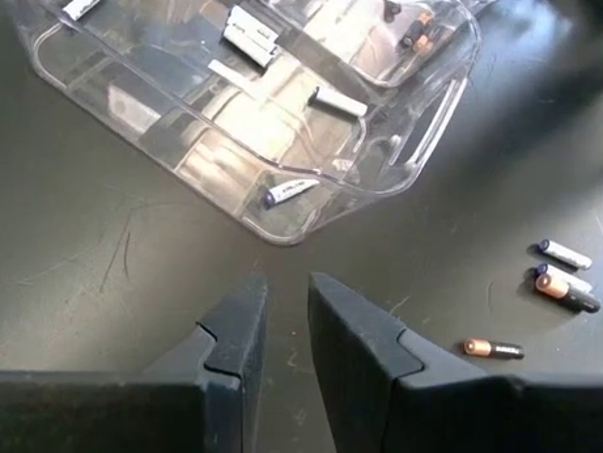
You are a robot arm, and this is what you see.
Of the white battery near (326,94) and the slim silvery-white cylindrical battery near (547,269), the object closer to the gripper's fingertips is the white battery.
Sliding the copper-tipped battery near (578,301) over to the white battery near (326,94) would move it in the image in this vertical direction: up.
To reach the white battery near (326,94), the copper-tipped battery near (578,301) would have to move horizontally in the image, toward the left.
